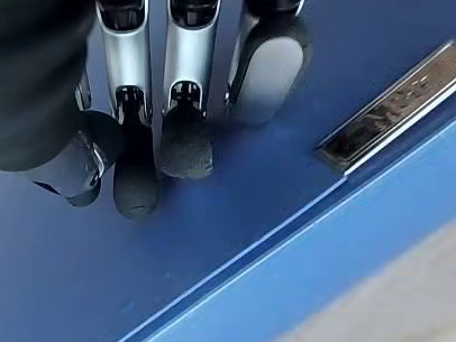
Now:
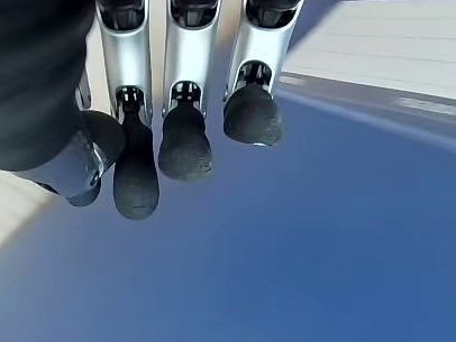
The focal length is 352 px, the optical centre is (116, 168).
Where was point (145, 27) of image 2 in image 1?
on the gripper
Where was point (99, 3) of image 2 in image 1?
on the gripper
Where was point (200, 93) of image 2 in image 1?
on the gripper
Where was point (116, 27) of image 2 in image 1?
on the gripper
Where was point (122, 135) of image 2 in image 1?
on the gripper
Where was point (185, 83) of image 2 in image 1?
on the gripper
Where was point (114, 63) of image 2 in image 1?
on the gripper
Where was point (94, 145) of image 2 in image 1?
on the gripper
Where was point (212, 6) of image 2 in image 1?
on the gripper
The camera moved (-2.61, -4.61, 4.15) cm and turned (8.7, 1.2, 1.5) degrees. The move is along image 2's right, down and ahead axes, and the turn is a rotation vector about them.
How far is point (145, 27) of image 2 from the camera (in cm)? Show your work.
Match in image 1: it moves with the camera, so can't triangulate
Estimated depth: about 11.7 cm
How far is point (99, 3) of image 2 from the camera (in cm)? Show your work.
Match in image 1: it moves with the camera, so can't triangulate
Estimated depth: about 9.3 cm
